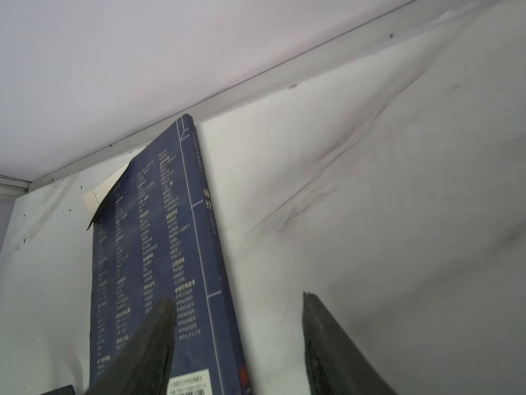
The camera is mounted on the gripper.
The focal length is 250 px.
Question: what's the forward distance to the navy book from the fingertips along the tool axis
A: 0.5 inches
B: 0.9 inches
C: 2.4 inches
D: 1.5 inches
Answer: C

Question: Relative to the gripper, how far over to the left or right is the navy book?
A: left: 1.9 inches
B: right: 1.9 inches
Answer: A

